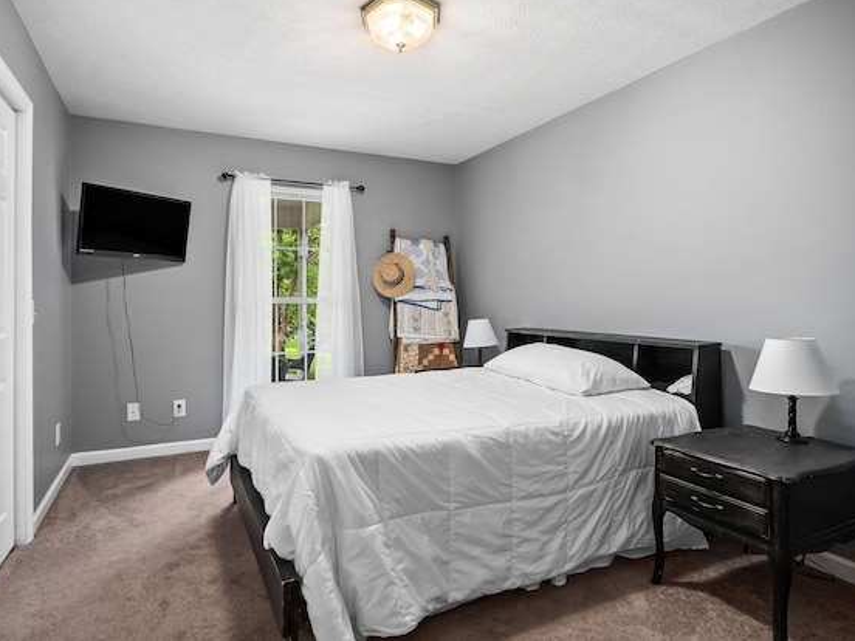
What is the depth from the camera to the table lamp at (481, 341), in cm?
397.3
